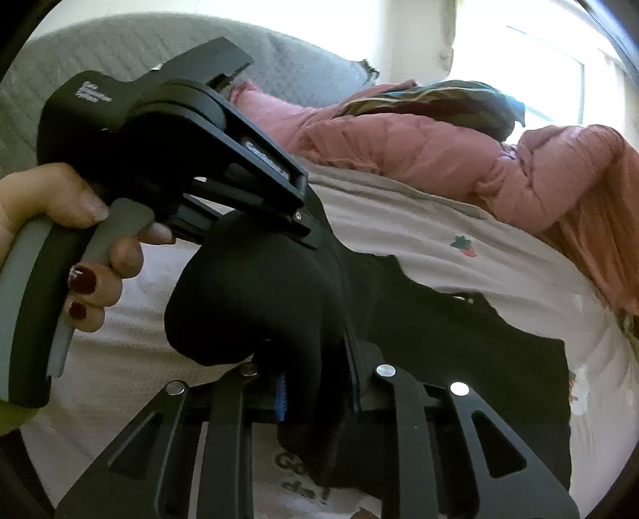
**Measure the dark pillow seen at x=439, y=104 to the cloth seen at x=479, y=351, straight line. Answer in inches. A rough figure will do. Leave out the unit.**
22

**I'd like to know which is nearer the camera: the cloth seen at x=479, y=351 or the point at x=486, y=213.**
cloth seen at x=479, y=351

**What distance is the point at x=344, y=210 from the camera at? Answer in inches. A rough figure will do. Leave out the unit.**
17

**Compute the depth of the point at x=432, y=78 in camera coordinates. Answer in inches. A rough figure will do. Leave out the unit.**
71

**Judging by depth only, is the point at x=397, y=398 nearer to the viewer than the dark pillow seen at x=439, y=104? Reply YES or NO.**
YES

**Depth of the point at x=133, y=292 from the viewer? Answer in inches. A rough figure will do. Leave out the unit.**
8

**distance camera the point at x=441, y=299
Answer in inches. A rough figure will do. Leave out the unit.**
10

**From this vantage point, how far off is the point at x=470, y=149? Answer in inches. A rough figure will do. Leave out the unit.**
16

